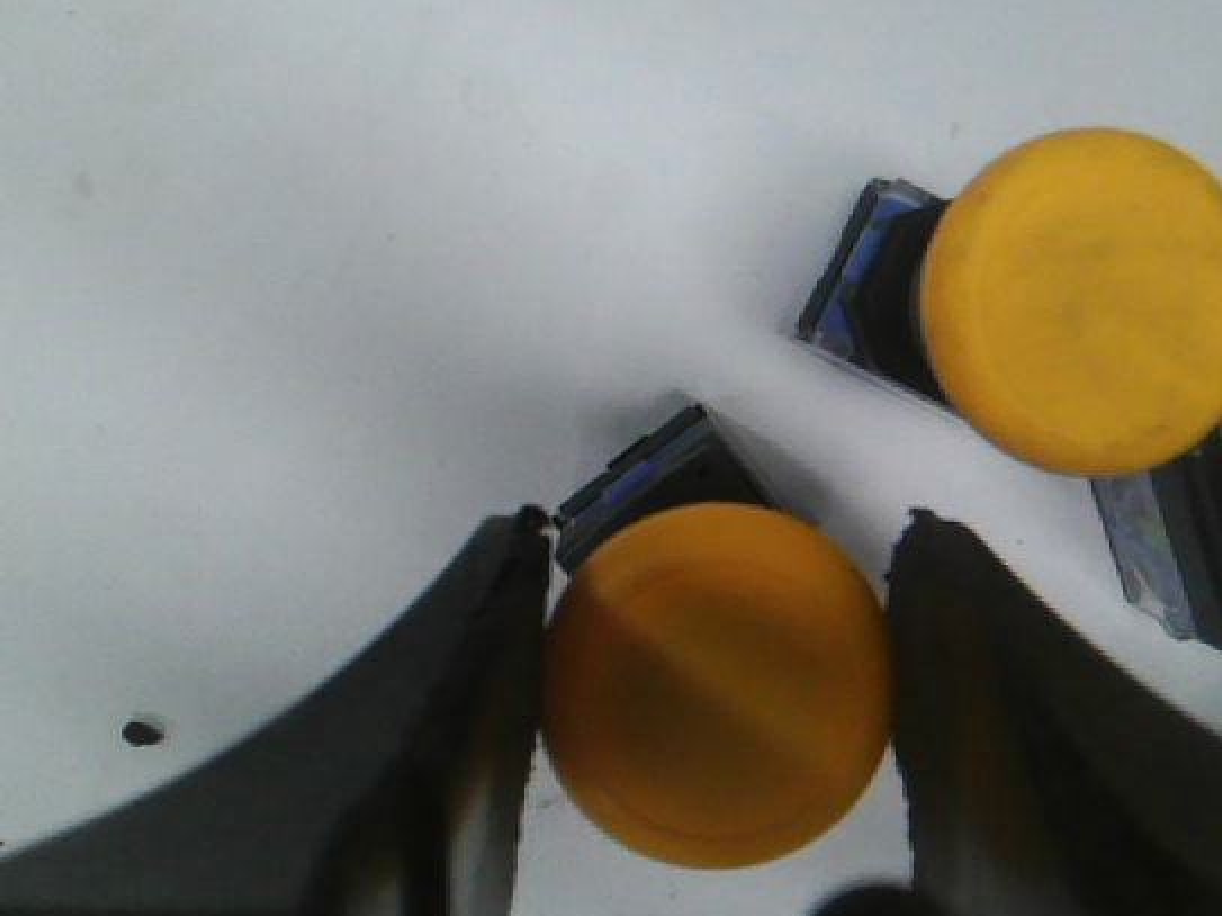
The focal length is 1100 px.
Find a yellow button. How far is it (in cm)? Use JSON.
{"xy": [716, 680], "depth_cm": 11.6}
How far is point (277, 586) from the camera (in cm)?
18.6
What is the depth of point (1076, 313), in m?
0.120
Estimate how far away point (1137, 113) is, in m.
0.201
